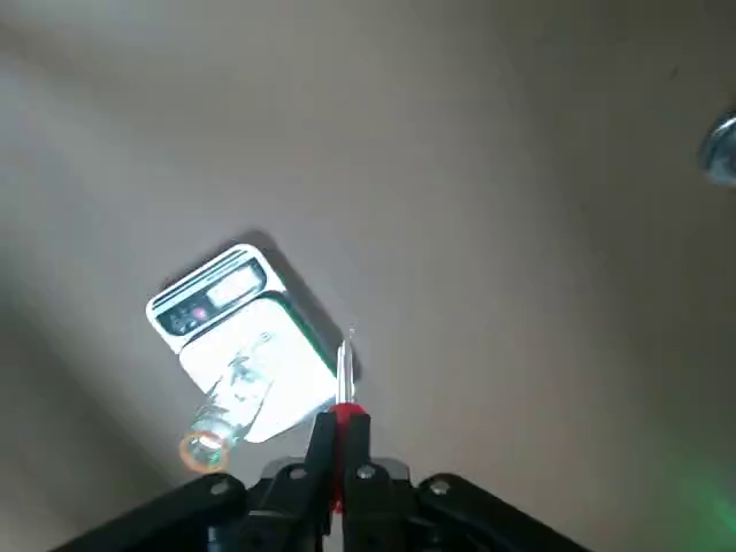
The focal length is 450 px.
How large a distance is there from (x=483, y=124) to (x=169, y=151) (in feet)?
0.962

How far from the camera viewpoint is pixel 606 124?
38.5 cm

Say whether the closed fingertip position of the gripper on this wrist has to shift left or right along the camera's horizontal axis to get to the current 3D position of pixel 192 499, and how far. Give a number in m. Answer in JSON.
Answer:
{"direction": "left", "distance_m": 0.030}

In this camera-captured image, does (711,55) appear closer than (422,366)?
Yes

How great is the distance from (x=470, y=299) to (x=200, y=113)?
12.38 inches

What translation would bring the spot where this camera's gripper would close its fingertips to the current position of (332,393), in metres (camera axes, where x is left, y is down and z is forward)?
(0.030, 0.067, 0.312)

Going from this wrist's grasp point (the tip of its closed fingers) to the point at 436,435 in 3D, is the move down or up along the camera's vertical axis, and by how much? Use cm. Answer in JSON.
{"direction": "down", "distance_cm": 12.7}

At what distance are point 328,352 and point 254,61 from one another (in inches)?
11.25

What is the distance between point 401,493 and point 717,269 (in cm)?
45.8

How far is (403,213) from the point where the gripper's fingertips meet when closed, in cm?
29.8

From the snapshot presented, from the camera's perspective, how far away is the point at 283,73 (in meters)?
0.391

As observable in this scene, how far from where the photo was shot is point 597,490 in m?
0.524

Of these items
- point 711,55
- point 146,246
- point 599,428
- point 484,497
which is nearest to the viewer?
point 484,497

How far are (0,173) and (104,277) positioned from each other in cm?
13.8

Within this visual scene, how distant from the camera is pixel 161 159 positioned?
16.74 inches

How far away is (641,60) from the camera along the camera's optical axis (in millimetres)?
366

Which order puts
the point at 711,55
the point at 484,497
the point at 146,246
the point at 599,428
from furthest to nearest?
the point at 599,428 > the point at 146,246 > the point at 711,55 > the point at 484,497

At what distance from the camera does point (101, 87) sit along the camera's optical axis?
0.407 m

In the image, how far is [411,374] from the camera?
488 millimetres

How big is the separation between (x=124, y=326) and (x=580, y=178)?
0.494 m

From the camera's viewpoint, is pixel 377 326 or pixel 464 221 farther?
pixel 377 326

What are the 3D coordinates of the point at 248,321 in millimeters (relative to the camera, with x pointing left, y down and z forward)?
(120, 43, 445)

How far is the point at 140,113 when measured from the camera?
0.412m

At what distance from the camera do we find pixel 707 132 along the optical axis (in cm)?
38.1

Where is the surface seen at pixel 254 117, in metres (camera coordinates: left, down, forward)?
(0.105, -0.147, 0.406)

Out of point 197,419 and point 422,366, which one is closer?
point 197,419

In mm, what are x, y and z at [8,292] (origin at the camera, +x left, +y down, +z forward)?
(400, 16, 489)
